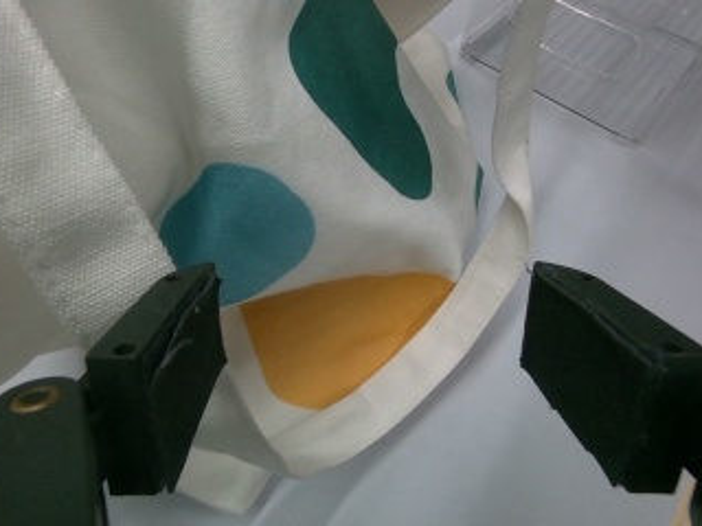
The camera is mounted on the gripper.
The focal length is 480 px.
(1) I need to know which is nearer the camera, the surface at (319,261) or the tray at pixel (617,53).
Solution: surface at (319,261)
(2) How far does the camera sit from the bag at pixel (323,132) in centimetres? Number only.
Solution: 16.9
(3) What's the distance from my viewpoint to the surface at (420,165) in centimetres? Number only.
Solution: 22.1
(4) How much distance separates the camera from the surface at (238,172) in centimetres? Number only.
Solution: 15.2
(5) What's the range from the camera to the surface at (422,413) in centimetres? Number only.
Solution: 23.6
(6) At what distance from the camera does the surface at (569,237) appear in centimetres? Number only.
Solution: 29.6
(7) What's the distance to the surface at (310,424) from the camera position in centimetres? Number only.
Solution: 19.8
